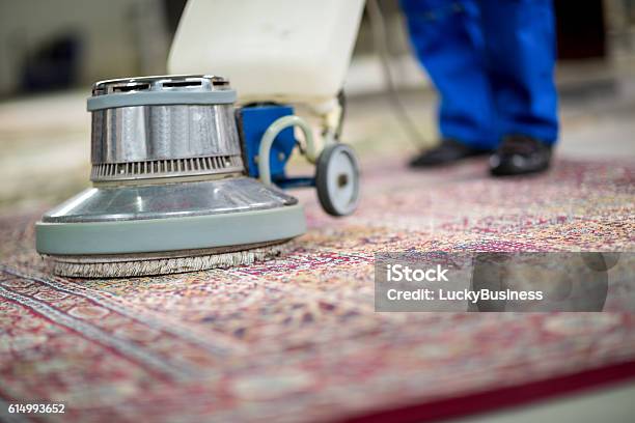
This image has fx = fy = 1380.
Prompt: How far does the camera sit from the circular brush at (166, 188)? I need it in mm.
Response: Somewhere near 2319 millimetres.

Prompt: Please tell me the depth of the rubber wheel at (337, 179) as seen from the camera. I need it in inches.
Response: Roughly 103.2 inches.

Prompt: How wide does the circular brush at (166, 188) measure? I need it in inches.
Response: That'd be about 17.3 inches.

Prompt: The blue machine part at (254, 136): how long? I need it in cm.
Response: Around 15.1 centimetres long.

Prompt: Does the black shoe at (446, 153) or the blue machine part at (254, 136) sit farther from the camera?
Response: The black shoe.

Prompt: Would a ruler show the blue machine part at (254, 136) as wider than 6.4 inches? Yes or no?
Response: no

